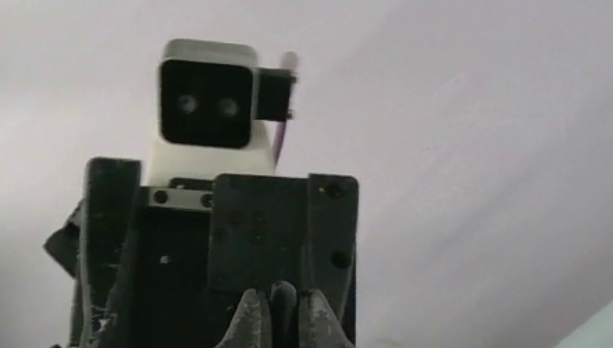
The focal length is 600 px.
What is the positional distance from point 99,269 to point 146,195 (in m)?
0.05

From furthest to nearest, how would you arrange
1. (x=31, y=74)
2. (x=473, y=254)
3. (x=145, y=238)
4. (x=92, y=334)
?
(x=473, y=254), (x=31, y=74), (x=145, y=238), (x=92, y=334)

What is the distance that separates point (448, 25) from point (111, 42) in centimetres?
40.6

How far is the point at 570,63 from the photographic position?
762 millimetres

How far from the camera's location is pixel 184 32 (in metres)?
0.73

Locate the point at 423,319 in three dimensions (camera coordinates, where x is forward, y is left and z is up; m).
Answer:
(0.794, -0.157, -0.196)

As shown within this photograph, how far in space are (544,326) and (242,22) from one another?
0.56 m

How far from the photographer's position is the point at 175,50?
259 mm

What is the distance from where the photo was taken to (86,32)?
2.386ft

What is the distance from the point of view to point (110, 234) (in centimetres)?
21.6

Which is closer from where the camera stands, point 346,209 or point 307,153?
point 346,209

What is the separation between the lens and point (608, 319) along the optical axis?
711 millimetres

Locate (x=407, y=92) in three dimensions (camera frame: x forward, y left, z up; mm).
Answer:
(756, -125, 98)

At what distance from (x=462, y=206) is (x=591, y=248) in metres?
0.19

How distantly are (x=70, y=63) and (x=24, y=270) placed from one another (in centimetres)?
27.2

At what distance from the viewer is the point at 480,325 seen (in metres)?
0.80

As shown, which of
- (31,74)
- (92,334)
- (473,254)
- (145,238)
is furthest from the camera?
(473,254)

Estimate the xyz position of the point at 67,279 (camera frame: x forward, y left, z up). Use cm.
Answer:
(76.3, 31.3, -13.7)

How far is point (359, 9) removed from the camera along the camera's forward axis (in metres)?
0.74

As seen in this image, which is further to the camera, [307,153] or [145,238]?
[307,153]

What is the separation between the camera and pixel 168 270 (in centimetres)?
22.7

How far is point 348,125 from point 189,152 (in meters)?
0.50
